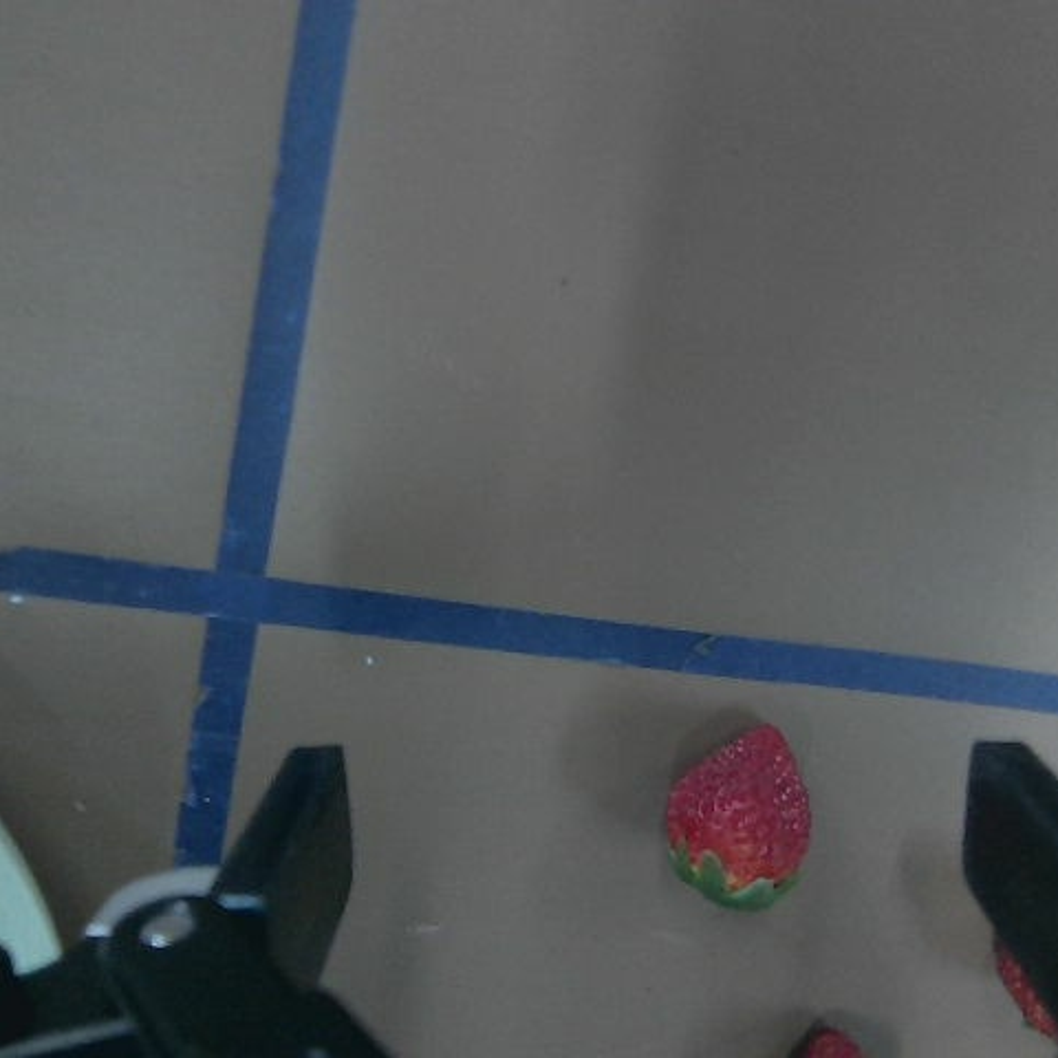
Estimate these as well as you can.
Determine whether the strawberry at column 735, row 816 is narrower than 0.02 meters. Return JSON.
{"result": false}
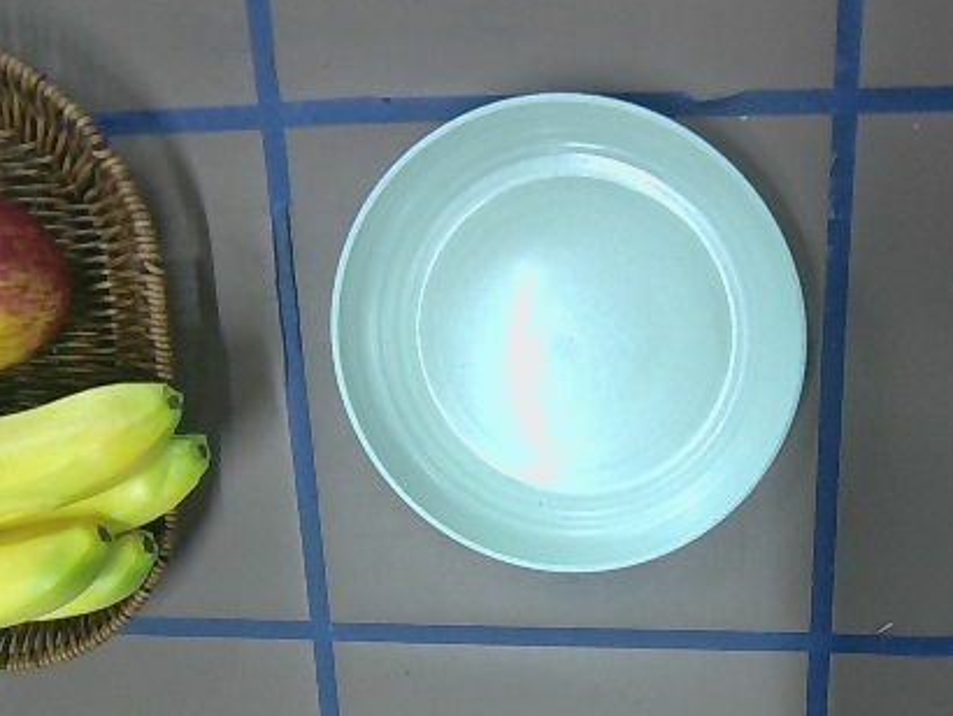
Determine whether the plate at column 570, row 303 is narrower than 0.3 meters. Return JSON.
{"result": true}
